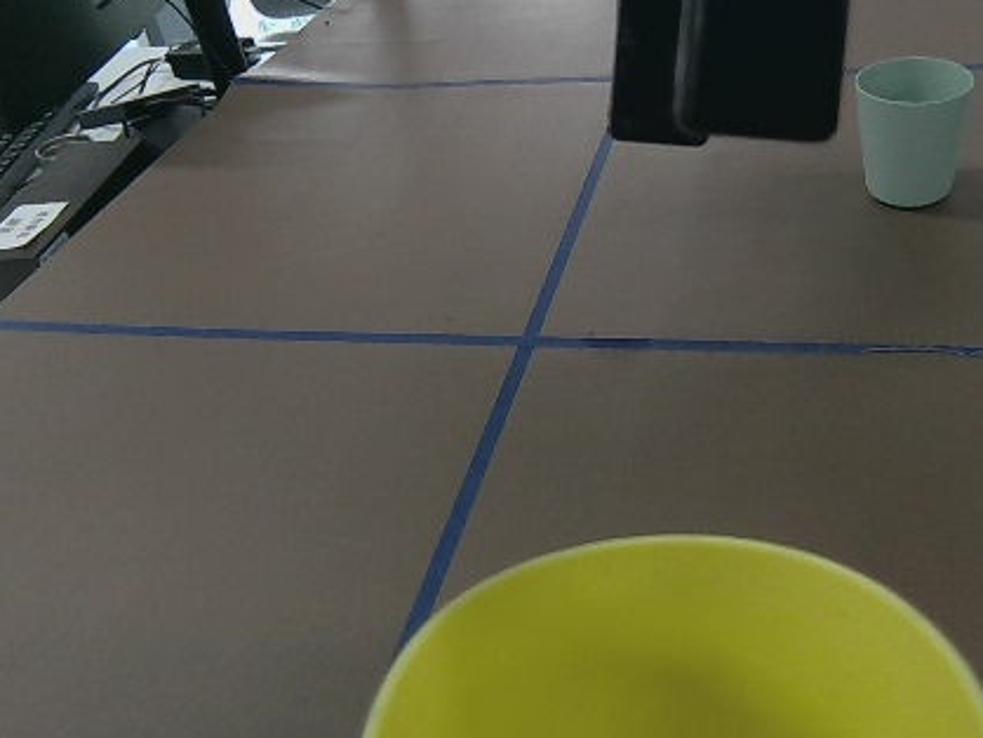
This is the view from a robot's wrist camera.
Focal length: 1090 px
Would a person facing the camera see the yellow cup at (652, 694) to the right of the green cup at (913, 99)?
Yes
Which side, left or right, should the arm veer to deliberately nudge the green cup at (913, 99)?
Right
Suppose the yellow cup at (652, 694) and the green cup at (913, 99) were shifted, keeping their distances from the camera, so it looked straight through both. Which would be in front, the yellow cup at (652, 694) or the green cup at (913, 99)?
The yellow cup
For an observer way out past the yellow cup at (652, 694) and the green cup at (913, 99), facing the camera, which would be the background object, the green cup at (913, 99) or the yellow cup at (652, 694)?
The yellow cup
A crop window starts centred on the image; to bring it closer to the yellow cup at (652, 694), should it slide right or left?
Right
